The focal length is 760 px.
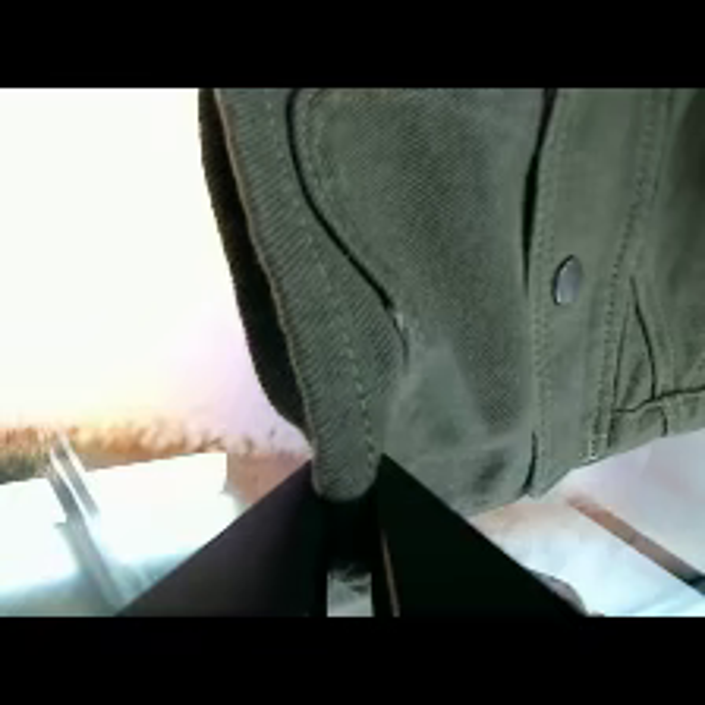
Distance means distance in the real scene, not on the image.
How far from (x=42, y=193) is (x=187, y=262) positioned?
0.032 metres

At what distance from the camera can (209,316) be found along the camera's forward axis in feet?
0.545

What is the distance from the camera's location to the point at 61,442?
0.160m

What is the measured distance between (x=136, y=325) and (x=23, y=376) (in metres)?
0.024

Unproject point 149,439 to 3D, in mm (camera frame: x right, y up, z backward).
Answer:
(-41, -17, -171)

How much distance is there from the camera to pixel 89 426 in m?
0.162

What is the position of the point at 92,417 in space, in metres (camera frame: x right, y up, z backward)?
(-0.050, -0.011, -0.161)

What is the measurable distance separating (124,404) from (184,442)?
19mm

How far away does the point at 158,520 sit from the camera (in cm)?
18.3

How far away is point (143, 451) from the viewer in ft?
0.564

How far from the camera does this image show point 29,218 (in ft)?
0.453

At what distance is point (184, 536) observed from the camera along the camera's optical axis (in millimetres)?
189

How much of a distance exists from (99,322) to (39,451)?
0.031 metres

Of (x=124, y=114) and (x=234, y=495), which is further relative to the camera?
(x=234, y=495)

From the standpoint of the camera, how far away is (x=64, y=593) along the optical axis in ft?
0.580

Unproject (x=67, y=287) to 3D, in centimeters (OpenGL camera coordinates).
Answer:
(-5.1, 1.5, -14.7)

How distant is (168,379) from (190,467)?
0.083 ft

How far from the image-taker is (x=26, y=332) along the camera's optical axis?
14.6 centimetres
